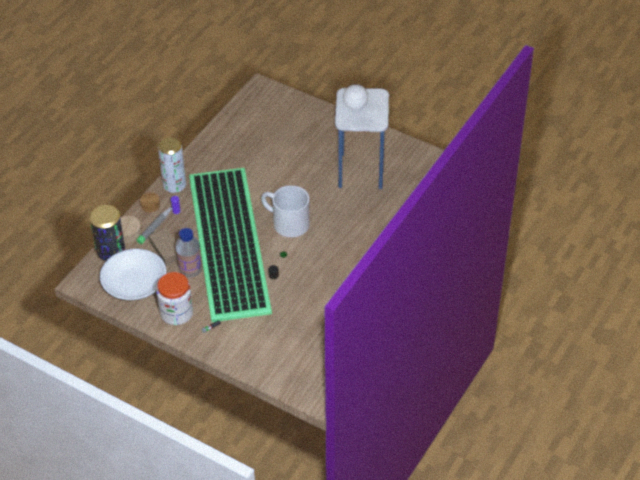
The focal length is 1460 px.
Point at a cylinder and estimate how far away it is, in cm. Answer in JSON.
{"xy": [130, 228], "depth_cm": 326.9}
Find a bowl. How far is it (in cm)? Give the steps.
Pixel: (132, 274)
Opposite edges: (100, 274), (164, 274)
Span in the image = 164 - 100 = 64 px
True span ≈ 13.9 cm
Distance = focal length · true span / span in the image = 1460 · 13.9 / 64 = 317.1 cm
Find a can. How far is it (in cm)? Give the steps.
Pixel: (107, 231)
Opposite edges: (102, 205), (111, 256)
Span in the image = √((111 - 102)² + (256 - 205)²) = 52 px
True span ≈ 11.8 cm
Distance = focal length · true span / span in the image = 1460 · 11.8 / 52 = 331.3 cm
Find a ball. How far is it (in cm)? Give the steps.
Pixel: (355, 97)
Opposite edges: (343, 97), (368, 97)
Span in the image = 368 - 343 = 25 px
True span ≈ 5.5 cm
Distance = focal length · true span / span in the image = 1460 · 5.5 / 25 = 321.2 cm
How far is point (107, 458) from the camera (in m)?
2.860
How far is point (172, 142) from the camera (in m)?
3.291
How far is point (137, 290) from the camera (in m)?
3.175
